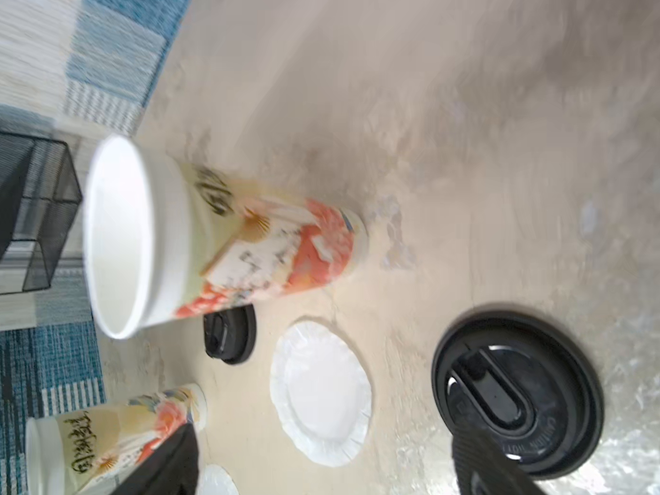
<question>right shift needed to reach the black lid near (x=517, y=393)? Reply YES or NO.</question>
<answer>YES</answer>
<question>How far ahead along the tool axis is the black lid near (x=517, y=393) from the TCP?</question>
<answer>Approx. 67 mm</answer>
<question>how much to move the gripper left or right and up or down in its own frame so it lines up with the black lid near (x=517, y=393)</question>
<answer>Right by 103 mm, then down by 51 mm</answer>
